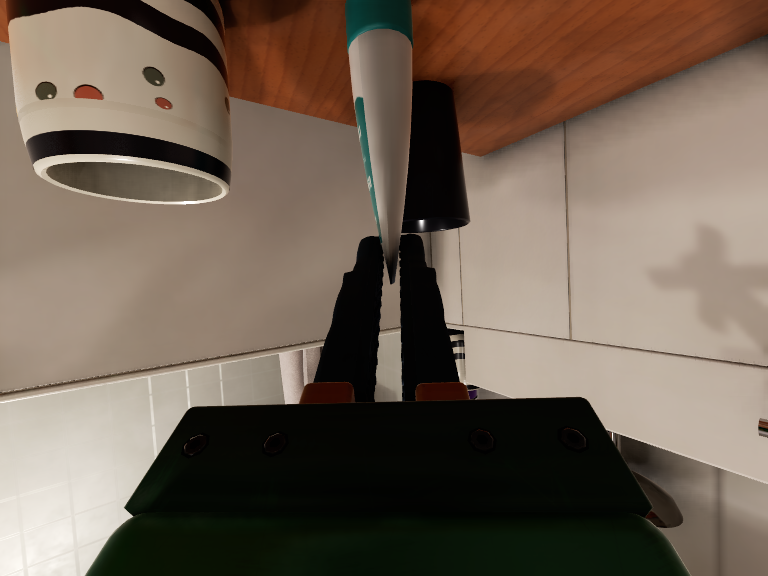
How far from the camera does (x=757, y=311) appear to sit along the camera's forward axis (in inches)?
8.76

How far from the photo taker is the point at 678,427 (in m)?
0.263

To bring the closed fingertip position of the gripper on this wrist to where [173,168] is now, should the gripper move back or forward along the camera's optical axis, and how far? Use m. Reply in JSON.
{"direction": "back", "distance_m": 0.041}

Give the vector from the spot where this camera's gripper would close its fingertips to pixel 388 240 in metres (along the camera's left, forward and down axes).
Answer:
(0.002, -0.028, -0.001)

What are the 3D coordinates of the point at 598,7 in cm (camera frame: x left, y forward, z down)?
(-12.2, 17.9, -16.0)

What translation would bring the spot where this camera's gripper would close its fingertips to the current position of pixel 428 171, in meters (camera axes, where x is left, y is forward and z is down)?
(-0.029, 0.068, -0.067)

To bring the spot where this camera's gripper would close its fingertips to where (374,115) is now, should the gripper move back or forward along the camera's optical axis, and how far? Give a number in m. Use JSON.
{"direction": "back", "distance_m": 0.025}

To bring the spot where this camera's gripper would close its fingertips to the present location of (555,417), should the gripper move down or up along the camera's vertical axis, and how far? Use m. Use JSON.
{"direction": "down", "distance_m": 0.044}

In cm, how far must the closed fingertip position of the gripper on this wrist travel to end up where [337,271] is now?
25.6

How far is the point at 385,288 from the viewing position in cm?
45.6

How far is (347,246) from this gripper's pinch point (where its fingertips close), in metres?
0.263

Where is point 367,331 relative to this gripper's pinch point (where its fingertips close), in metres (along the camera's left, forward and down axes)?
(0.009, -0.068, 0.034)

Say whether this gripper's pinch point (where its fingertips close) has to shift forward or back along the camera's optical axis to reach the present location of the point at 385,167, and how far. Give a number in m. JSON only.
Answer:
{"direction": "back", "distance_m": 0.027}

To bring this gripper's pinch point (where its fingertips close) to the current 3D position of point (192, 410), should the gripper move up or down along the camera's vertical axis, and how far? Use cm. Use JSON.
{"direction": "down", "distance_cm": 4.6}

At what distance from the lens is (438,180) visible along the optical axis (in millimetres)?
236

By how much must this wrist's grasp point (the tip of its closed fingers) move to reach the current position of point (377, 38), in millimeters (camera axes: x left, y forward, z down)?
(7, -26, -92)

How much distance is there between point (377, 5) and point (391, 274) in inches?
4.71

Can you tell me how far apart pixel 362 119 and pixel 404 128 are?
20 millimetres

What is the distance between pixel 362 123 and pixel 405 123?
20 mm

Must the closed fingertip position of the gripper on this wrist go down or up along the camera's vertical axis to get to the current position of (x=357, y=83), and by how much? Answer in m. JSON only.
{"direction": "up", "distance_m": 0.075}
